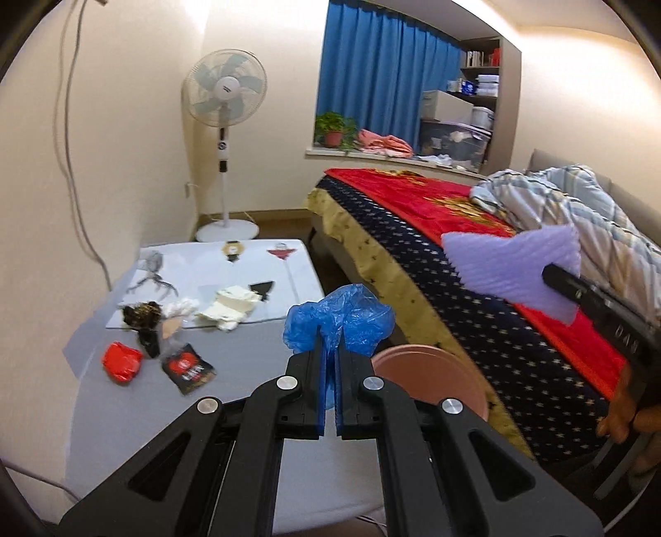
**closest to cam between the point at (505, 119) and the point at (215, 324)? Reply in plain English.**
The point at (215, 324) is in front.

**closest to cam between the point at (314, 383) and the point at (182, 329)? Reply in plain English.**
The point at (314, 383) is in front.

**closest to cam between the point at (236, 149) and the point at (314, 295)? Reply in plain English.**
The point at (314, 295) is in front.

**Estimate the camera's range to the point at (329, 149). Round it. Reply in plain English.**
The camera is 172 cm from the point at (329, 149).

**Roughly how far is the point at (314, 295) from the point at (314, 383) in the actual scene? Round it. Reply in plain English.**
45 cm or so.

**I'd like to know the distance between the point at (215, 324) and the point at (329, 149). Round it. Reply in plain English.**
Best guess: 163 cm.

